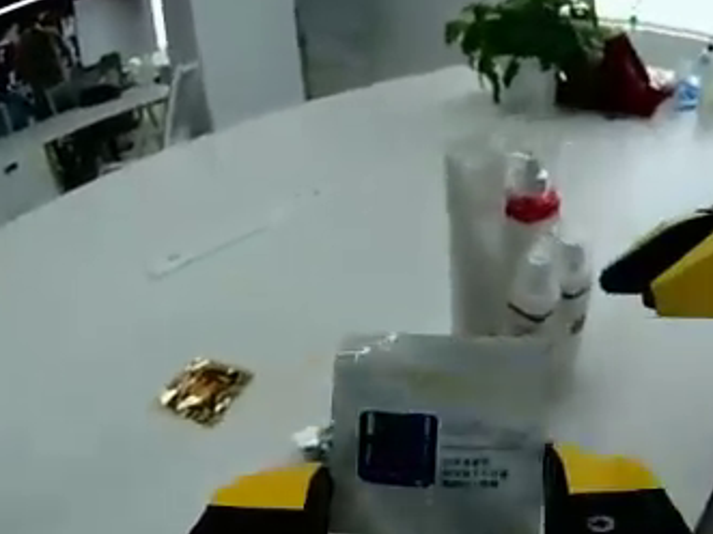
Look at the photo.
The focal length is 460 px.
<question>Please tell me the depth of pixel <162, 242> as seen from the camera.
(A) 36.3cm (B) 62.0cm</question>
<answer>B</answer>
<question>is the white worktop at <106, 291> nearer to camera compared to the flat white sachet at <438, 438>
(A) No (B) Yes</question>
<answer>A</answer>
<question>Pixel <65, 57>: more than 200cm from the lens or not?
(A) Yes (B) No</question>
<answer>A</answer>
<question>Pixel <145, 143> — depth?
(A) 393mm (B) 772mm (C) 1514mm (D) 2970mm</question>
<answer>D</answer>
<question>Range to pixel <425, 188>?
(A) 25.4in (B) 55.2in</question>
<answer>A</answer>
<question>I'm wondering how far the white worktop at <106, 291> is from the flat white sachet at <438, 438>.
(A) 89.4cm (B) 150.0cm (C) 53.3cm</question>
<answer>C</answer>
